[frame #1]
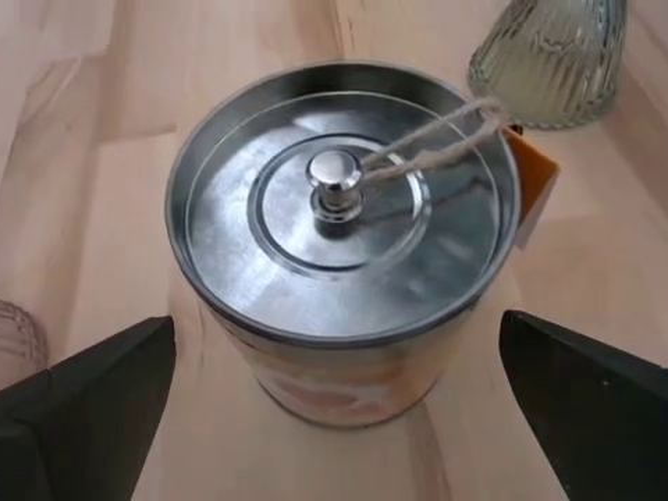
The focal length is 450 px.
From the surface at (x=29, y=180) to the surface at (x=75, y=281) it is 72 millimetres.
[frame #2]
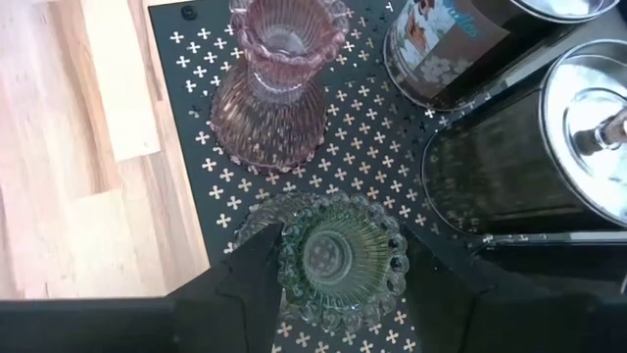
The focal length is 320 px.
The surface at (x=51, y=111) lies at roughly 296 millimetres from the camera.
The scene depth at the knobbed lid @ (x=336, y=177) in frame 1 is 94 millimetres.
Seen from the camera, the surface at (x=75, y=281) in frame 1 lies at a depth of 191 millimetres.
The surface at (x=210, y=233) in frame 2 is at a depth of 172 millimetres.
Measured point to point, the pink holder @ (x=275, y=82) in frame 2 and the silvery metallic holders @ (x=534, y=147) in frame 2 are 102 millimetres apart.
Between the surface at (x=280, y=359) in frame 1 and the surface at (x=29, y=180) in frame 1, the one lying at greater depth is the surface at (x=29, y=180) in frame 1.
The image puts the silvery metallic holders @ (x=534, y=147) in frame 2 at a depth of 121 millimetres.
